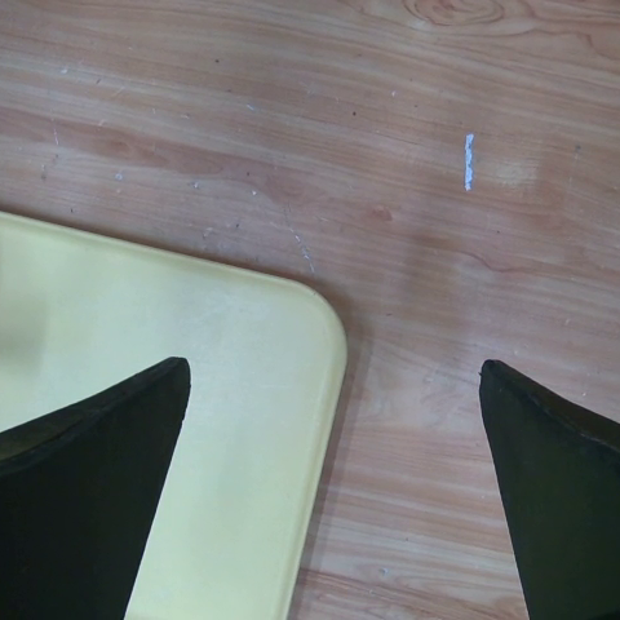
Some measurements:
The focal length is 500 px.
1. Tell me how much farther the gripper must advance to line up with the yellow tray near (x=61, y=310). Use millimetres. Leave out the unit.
83
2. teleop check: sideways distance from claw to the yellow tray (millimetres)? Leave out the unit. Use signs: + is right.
-145
